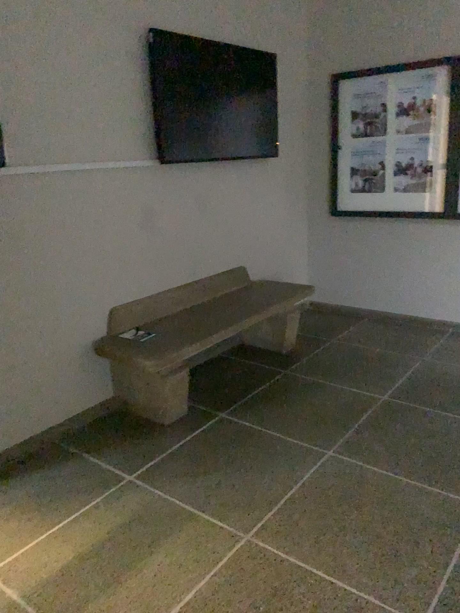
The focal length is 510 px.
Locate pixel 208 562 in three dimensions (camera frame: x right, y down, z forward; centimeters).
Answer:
(-7, 96, 186)

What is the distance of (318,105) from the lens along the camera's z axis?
4.30 metres

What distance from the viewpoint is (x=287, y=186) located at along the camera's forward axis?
423cm

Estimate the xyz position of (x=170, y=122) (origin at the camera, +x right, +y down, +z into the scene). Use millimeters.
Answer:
(-354, -1068, 3059)

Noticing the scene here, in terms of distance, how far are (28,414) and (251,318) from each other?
1.41 metres

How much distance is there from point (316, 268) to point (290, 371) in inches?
59.2

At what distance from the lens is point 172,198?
3.26 metres

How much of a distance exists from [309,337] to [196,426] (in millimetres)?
1488

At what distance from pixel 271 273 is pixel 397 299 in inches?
42.9

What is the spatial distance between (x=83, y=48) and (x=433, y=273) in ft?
9.66

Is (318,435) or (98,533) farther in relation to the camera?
(318,435)

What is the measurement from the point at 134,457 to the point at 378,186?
288cm

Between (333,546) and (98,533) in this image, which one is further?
(98,533)

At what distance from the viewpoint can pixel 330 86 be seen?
420cm

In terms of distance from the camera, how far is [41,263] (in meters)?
2.57

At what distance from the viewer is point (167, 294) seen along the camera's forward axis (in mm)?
3318

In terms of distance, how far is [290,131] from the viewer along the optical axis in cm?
419

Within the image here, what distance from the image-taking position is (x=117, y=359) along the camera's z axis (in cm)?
281

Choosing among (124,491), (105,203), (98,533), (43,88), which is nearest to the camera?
(98,533)

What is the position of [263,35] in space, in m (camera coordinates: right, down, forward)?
(0.26, -1.97, 3.79)

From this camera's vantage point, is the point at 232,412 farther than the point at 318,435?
Yes

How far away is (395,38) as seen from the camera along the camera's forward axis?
3.79 m

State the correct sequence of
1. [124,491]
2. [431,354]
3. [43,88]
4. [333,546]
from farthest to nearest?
[431,354], [43,88], [124,491], [333,546]
